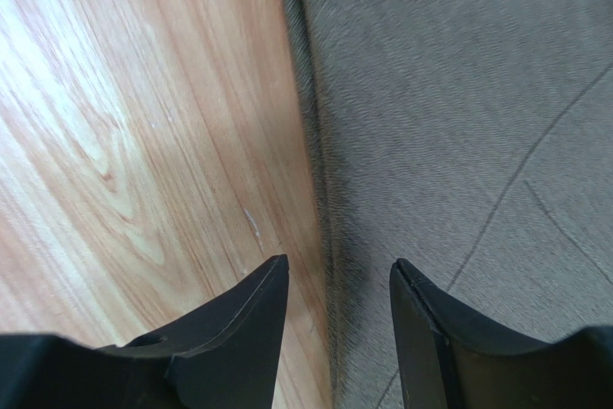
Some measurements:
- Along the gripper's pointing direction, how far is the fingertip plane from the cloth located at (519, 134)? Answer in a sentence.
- The approach depth from the fingertips to the cloth located at (519, 134) is about 0.085 m.
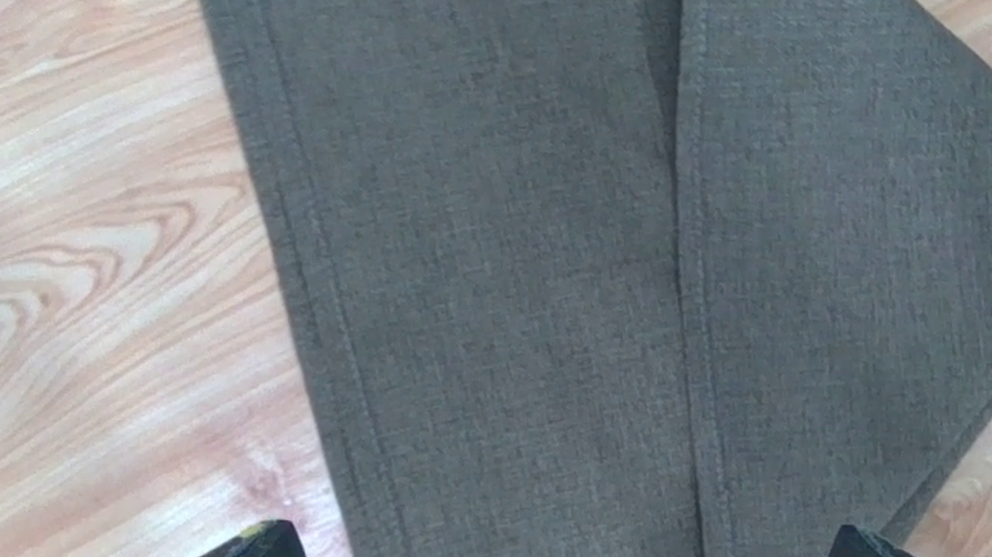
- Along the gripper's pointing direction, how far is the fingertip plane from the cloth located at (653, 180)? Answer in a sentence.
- The approach depth from the fingertips to the cloth located at (653, 180) is about 0.212 m.
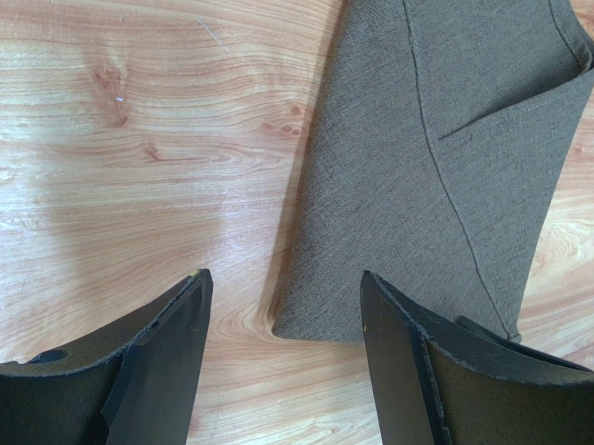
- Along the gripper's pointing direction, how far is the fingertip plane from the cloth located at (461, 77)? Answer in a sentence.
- The approach depth from the fingertips to the cloth located at (461, 77) is about 0.171 m.
